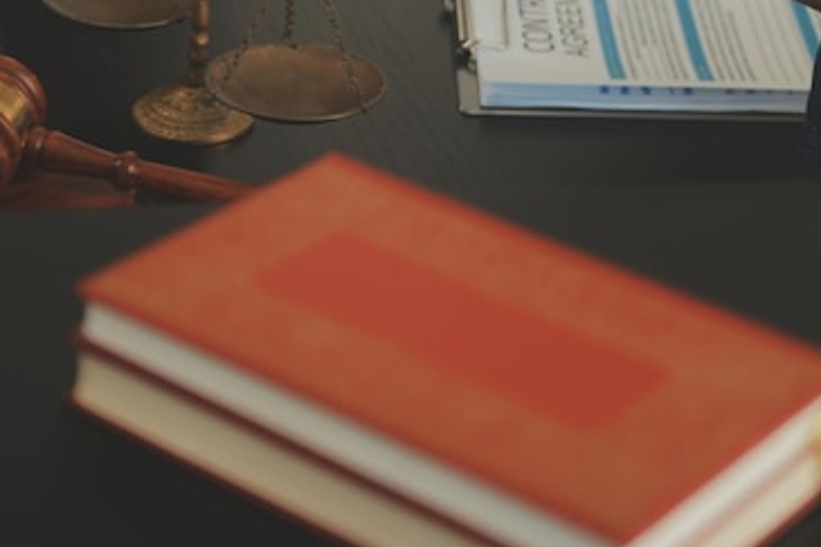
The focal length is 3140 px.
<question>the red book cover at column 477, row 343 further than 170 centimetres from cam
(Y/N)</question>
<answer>N.</answer>
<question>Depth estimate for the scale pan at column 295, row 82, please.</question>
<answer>It's roughly 119 centimetres from the lens.</answer>
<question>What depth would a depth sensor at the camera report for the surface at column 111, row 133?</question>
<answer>I'd say 117 centimetres.</answer>
